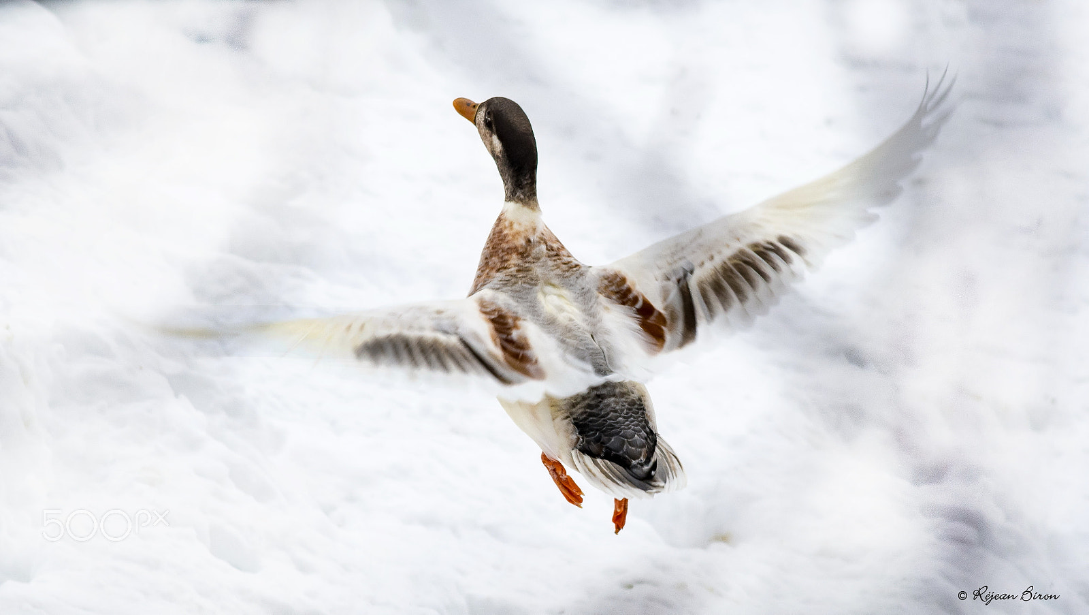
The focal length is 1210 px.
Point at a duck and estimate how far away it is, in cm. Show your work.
Position in the image: (614, 310)
Endpoints: (271, 332), (947, 114)
Size in pixels = sqrt((947 - 271)^2 + (332 - 114)^2) = 710 px
Actual size: about 75.0 cm
Depth = focal length * actual size / size in pixels = 1210 * 75.0 / 710 = 127.8 cm
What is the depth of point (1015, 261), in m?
1.707
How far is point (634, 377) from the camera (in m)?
1.235
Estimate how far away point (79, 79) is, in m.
1.733
